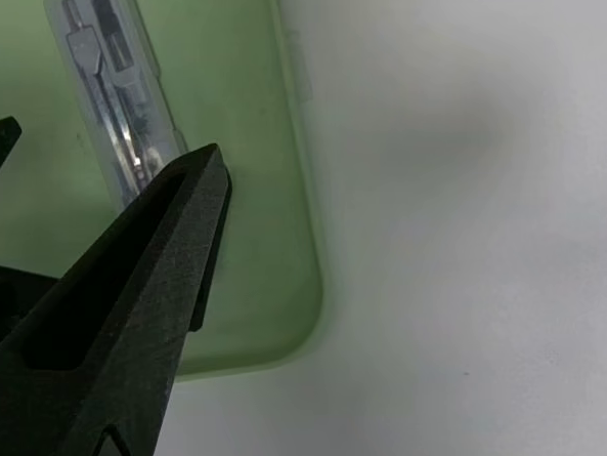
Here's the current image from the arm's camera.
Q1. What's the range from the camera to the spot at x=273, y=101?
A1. I'd estimate 29 cm.

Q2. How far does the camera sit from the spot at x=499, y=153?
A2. About 27 cm from the camera.

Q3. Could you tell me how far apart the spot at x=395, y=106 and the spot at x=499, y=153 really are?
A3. Close to 5 cm.

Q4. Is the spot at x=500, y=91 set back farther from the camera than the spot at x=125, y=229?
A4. yes

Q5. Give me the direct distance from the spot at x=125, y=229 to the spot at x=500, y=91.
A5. I get 20 cm.

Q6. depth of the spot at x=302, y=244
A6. I'd estimate 29 cm.

